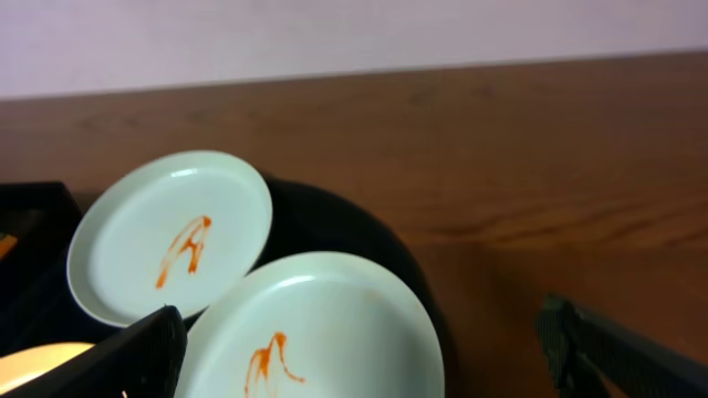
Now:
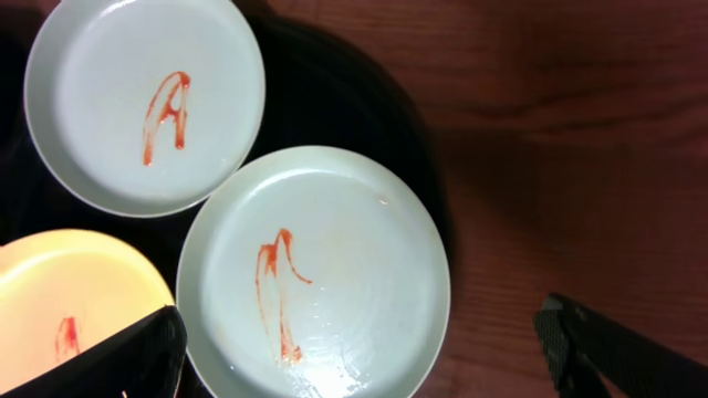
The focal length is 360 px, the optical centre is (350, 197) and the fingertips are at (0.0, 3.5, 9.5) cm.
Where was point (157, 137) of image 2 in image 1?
[173, 265]
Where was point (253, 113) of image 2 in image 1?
[259, 242]
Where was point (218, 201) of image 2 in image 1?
[219, 309]
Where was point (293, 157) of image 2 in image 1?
[293, 265]
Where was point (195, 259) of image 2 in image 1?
[188, 366]
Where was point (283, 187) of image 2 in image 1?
[281, 295]
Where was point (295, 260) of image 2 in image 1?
[288, 360]
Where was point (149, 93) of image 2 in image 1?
[176, 232]
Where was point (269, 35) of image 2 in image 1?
[278, 192]
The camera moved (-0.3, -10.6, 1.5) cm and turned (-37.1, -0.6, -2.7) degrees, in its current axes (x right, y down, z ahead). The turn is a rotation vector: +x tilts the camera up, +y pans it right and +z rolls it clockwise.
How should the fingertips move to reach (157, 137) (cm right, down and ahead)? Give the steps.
Same point in image 1: (173, 265)
Lens distortion: small
Corrected for the turn = (173, 265) rotated by (37.1, 0.6, 2.7) degrees = (162, 9)
Disparity in y = 9 - 137 = -128 px
Pixels from centre = 9 - 197 = -188 px
Depth = (focal length * move down - pixels from centre * move ahead) / disparity = (360 * (-10.6) - (-188) * 1.5) / (-128) = (-3816 - (-282)) / (-128) = -3534 / (-128) = 27.6 cm
Right of the camera ≈ -14.9 cm
Down from the camera ≈ -4.6 cm
Offset = (right, down, depth) - fingertips = (-14.9, -4.6, 27.6) - (0.0, 3.5, 9.5) = (-14.9, -8.1, 18.1) cm
Between the fingers? no
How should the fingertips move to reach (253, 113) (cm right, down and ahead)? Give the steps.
Same point in image 1: (259, 242)
Lens distortion: small
Corrected for the turn = (259, 242) rotated by (37.1, 0.6, 2.7) degrees = (254, -16)
Disparity in y = -16 - 113 = -129 px
Pixels from centre = -16 - 197 = -213 px
Depth = (focal length * move down - pixels from centre * move ahead) / disparity = (360 * (-10.6) - (-213) * 1.5) / (-129) = (-3816 - (-319.5)) / (-129) = -3496.5 / (-129) = 27.1 cm
Right of the camera = (x - centre x) * depth / focal length = (253 - 350) * 27.1 / 360 = -7.3 cm
Down from the camera = (y - centre y) * depth / focal length = (113 - 197) * 27.1 / 360 = -6.3 cm
Offset = (right, down, depth) - fingertips = (-7.3, -6.3, 27.1) - (0.0, 3.5, 9.5) = (-7.3, -9.8, 17.6) cm
Between the fingers? no
